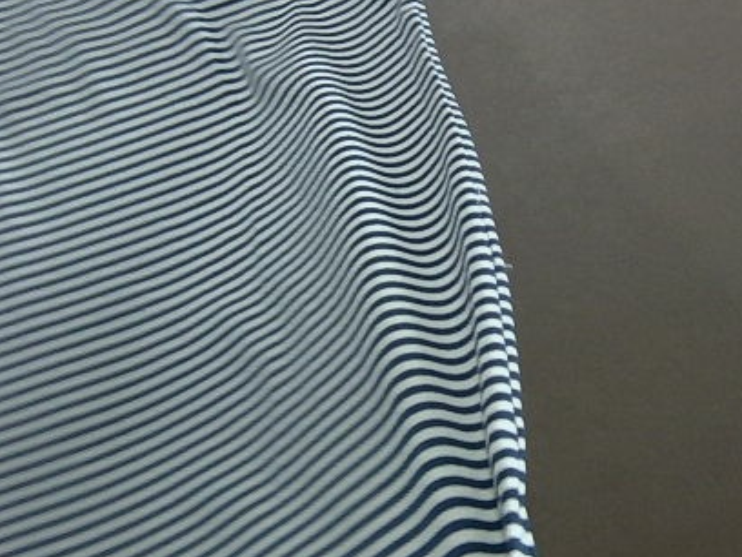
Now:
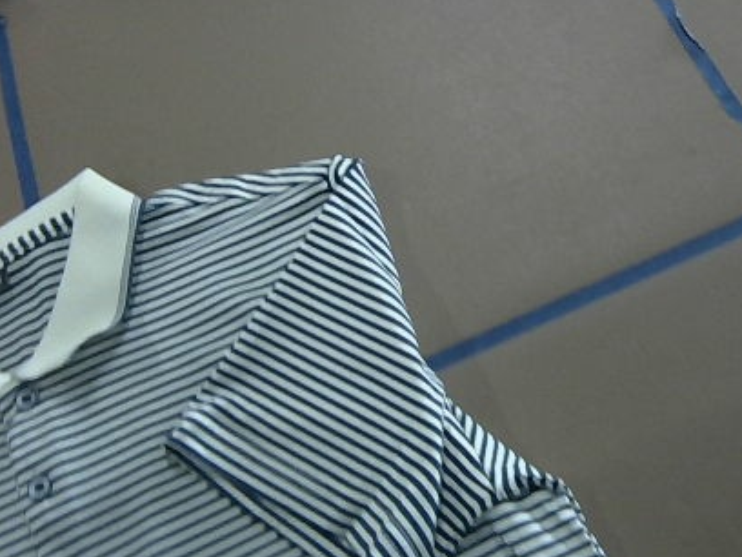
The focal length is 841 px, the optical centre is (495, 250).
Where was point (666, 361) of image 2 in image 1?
out of view
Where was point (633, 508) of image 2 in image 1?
[497, 75]
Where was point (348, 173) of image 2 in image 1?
out of view
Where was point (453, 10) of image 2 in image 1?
out of view
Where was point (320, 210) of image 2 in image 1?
out of view
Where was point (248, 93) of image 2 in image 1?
out of view
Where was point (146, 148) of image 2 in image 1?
out of view
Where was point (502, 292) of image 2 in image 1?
out of view
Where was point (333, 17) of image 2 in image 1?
out of view
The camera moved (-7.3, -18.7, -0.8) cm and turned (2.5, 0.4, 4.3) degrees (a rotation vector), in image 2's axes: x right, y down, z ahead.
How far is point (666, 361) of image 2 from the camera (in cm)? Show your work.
Same point in image 1: out of view, so can't triangulate
Depth: about 42.7 cm
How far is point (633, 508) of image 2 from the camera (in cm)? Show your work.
Same point in image 1: (497, 75)
Lens distortion: small
With the camera's turn undone = (497, 75) rotated by (-2.5, -0.4, -4.3) degrees = (479, 113)
Parallax in y = 113 - 508 = -395 px
Pixels from centre = 113 - 250 = -137 px
Depth = (focal length * move down - pixels from centre * move ahead) / parallax = (841 * (-18.7) - (-137) * (-0.8)) / (-395) = (-15726.7 - 109.6) / (-395) = -15836.3 / (-395) = 40.1 cm
